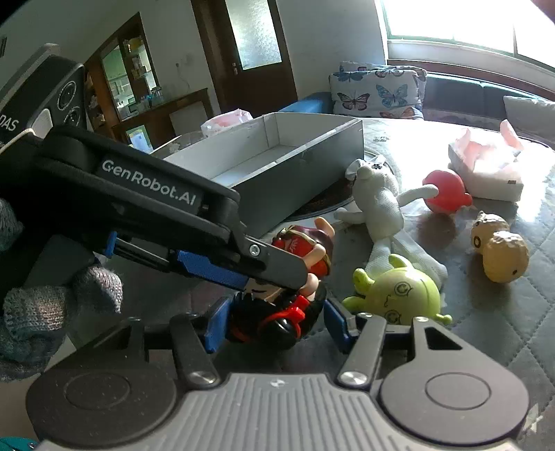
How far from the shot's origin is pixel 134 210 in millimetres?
83

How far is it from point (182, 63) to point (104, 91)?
1.869 meters

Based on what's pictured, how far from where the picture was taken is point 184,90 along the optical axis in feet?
7.671

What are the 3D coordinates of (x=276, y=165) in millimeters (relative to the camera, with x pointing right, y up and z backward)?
(-2, 78, -262)

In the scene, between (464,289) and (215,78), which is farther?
(215,78)

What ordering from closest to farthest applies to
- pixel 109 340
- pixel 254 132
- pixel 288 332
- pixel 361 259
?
pixel 109 340 < pixel 288 332 < pixel 361 259 < pixel 254 132

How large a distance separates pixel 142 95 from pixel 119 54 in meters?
0.878

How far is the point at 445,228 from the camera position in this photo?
24.0cm

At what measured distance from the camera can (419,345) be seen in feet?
0.218

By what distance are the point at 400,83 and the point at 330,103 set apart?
1.685 ft

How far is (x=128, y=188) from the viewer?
80mm

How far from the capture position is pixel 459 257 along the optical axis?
20.6 centimetres

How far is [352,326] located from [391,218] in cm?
15.1

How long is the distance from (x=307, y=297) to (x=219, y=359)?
95 millimetres

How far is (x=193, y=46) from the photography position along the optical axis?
1.955 metres

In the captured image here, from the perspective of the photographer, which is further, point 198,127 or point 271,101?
point 198,127

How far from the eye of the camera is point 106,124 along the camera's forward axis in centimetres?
310.5

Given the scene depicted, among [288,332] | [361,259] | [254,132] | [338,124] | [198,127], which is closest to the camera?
[288,332]

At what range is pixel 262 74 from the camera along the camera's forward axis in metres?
2.097

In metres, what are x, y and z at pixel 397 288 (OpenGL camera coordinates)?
(0.068, -0.028, -0.135)

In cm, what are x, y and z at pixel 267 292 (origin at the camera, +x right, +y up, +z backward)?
(-0.6, -3.1, -15.0)

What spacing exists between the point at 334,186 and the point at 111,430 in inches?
14.14

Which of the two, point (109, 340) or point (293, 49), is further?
point (293, 49)
